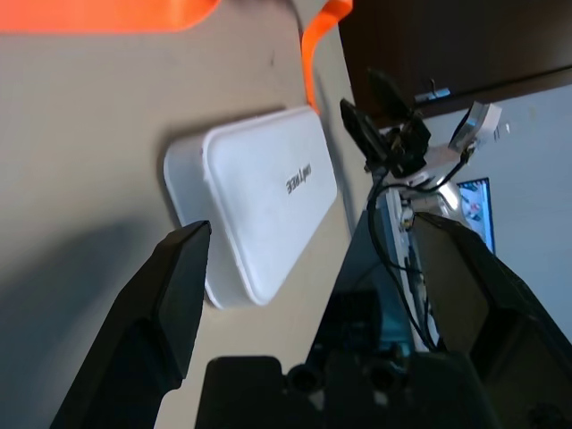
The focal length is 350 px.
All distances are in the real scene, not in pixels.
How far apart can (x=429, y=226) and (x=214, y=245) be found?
96mm

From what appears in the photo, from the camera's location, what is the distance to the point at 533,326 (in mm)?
67

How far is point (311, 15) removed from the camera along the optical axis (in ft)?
1.584

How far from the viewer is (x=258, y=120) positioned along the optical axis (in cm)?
20.8

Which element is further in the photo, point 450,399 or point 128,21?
point 128,21

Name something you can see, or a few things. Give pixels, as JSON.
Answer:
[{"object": "case", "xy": [268, 201]}]

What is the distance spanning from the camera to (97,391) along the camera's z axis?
6.2cm

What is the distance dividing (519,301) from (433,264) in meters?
0.032

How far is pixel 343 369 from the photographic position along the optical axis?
0.061 meters

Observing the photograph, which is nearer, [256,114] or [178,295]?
[178,295]

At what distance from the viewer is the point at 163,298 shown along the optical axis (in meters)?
0.082

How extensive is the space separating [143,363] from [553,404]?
82mm

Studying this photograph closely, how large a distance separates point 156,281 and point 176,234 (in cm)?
2.4

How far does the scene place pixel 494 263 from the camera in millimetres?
84

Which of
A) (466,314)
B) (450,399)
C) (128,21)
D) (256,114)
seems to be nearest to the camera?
(450,399)

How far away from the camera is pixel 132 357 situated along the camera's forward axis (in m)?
0.074

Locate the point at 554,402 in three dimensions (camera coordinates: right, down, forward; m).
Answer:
(0.050, 0.035, 0.065)

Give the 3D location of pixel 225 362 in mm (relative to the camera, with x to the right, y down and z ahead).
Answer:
(-11, 26, 63)
